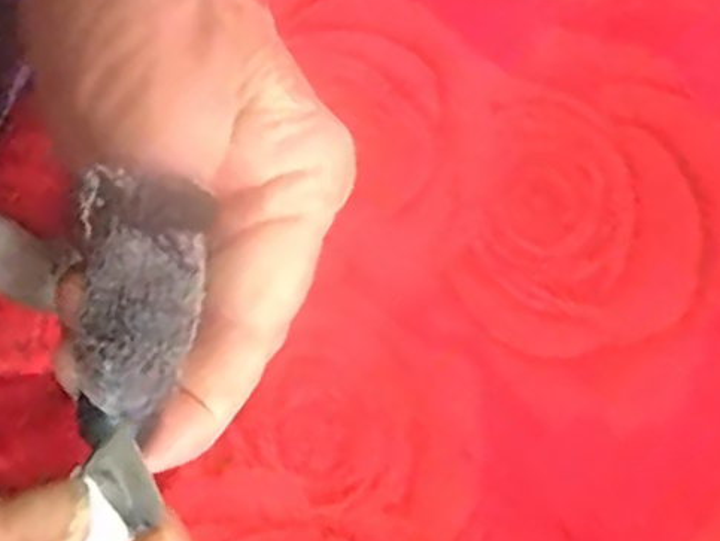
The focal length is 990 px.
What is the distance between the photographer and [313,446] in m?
0.261

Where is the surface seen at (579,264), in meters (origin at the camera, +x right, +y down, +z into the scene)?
(0.059, -0.002, 0.281)

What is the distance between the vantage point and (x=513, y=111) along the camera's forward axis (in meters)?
0.290

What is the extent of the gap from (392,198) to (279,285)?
0.081m

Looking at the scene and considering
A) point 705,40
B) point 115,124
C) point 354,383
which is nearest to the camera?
point 115,124

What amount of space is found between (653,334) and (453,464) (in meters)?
0.065

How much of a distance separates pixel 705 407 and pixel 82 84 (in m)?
0.182

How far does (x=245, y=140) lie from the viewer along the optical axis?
204 mm

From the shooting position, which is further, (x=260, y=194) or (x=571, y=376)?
(x=571, y=376)

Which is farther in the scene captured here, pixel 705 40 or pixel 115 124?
pixel 705 40

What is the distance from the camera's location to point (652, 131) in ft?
0.958

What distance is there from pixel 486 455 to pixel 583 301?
0.050 m

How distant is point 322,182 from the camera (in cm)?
20.8

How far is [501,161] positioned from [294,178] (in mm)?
98

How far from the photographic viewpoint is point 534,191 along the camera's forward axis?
0.933ft

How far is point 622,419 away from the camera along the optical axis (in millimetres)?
273

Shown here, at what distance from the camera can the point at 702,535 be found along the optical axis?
0.872 feet

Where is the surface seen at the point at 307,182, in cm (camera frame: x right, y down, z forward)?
(-1.1, -1.9, 20.6)

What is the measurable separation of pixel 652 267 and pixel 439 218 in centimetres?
6.0

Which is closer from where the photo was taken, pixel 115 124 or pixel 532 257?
pixel 115 124

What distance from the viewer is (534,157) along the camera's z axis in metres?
0.287

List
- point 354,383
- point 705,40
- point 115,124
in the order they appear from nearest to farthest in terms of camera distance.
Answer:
1. point 115,124
2. point 354,383
3. point 705,40

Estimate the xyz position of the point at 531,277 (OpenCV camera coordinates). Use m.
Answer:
(0.046, 0.002, 0.279)
